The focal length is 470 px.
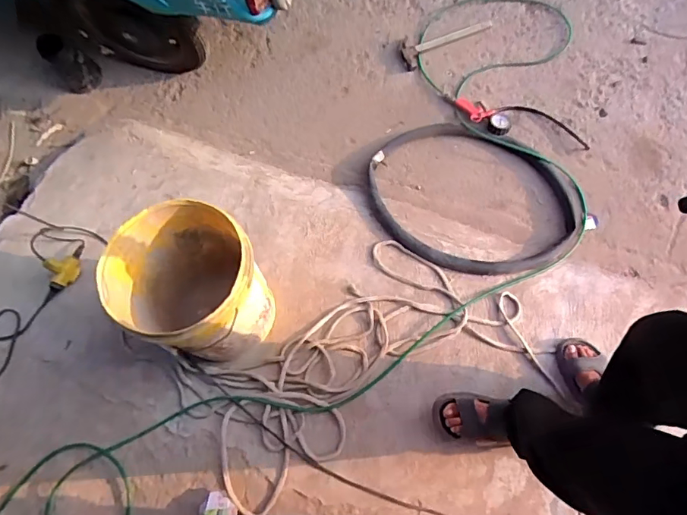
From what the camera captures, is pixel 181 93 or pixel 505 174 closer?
pixel 505 174

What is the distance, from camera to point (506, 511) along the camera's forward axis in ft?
3.49

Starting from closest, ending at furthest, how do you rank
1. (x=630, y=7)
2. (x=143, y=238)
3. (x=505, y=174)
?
(x=143, y=238) → (x=505, y=174) → (x=630, y=7)

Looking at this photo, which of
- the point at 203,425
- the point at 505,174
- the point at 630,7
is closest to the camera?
the point at 203,425

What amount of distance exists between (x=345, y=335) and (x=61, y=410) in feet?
2.45

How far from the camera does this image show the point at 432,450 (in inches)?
44.06

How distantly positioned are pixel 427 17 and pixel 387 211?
774 millimetres

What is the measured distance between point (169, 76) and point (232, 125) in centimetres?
30.4

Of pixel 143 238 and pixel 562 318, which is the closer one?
pixel 143 238

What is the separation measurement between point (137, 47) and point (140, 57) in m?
0.08

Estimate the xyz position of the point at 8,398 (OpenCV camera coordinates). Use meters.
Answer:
(-0.864, 0.367, 1.300)

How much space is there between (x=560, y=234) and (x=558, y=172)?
211 millimetres

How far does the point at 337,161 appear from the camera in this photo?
1.52 meters

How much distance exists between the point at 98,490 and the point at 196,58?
1.30 metres

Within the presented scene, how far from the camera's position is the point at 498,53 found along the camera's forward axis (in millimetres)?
1588

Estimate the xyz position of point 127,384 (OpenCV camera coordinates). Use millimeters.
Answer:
(-547, 324, 1251)

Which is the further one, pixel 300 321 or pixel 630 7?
pixel 630 7

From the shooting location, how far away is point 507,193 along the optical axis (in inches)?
55.56

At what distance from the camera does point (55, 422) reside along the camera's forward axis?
126.2cm

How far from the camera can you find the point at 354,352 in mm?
1231

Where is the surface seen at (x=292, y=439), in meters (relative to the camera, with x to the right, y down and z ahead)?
(-0.120, 0.445, 1.162)

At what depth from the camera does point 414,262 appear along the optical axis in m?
1.32

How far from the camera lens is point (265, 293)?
3.963 ft
